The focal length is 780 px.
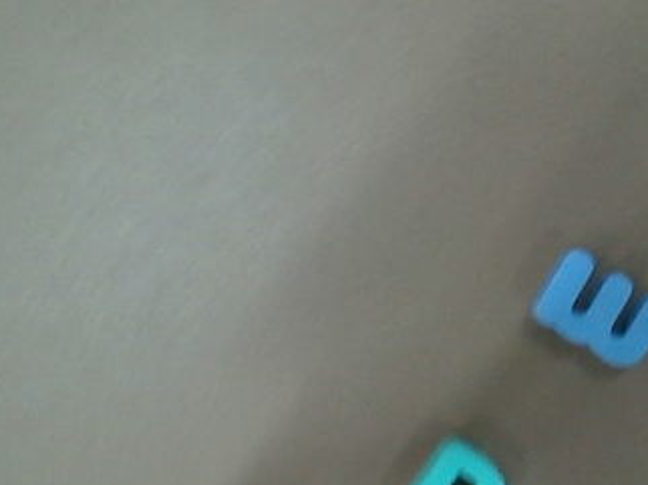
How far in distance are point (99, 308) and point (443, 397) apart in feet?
0.340

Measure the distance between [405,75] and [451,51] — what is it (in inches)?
0.59

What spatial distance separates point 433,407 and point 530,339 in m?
0.036

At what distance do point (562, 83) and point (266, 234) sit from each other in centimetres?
9.7

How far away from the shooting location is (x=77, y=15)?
0.233 meters

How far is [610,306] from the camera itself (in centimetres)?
22.1

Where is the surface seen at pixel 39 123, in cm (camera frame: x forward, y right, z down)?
(23.5, -7.8, -3.2)

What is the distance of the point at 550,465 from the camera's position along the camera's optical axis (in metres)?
0.231

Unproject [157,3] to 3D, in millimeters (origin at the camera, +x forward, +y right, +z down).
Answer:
(231, -45, -65)

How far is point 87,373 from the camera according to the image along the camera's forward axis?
0.780 ft

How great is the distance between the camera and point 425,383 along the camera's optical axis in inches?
9.13

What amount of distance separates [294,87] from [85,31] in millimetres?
59

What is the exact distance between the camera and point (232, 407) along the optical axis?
23.6cm

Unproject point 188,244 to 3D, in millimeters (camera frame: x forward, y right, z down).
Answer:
(234, -38, 1)

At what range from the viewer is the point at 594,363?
0.229 metres

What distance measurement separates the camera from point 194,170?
233 millimetres

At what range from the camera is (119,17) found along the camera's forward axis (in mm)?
232
